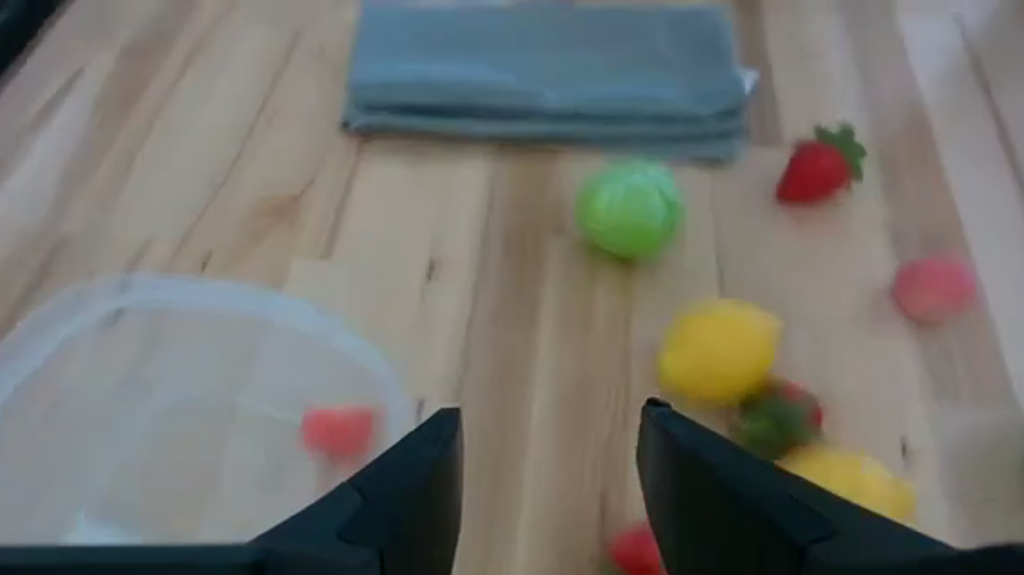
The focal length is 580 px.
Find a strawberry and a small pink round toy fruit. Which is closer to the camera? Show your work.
Strawberry: pixel (823, 169), depth: about 30.0 cm
Small pink round toy fruit: pixel (936, 288), depth: about 27.0 cm
Comparison: 27.0 < 30.0
Closer to the camera: small pink round toy fruit
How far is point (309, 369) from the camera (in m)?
0.271
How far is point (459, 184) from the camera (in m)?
0.327
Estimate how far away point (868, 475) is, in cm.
21.1
